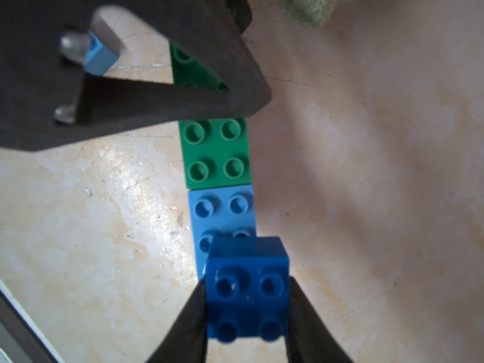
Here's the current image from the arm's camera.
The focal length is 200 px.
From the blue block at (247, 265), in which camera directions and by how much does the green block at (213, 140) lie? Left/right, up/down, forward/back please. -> 0.6 inches left, 2.0 inches up, 0.7 inches forward
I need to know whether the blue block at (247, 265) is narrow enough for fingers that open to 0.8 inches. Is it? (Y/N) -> N
